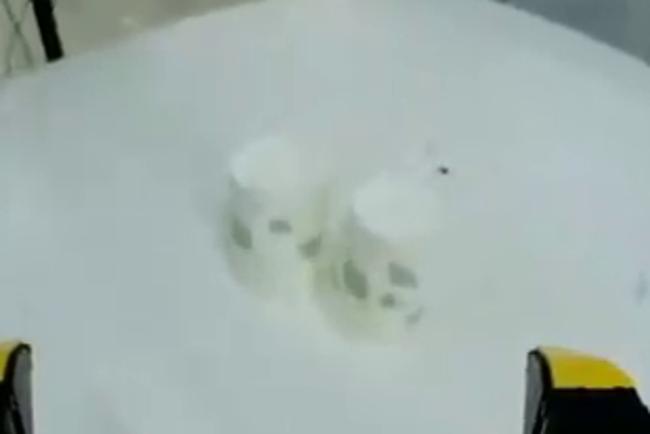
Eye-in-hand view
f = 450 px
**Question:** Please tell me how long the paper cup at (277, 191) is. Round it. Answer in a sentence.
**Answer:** The estimate for the length of the paper cup at (277, 191) is 10 centimeters.

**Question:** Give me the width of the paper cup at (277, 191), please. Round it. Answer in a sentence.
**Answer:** The paper cup at (277, 191) is roughly 5 centimeters across.

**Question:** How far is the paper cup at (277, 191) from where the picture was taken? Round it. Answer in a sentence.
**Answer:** The scene depth at the paper cup at (277, 191) is 23 centimeters.

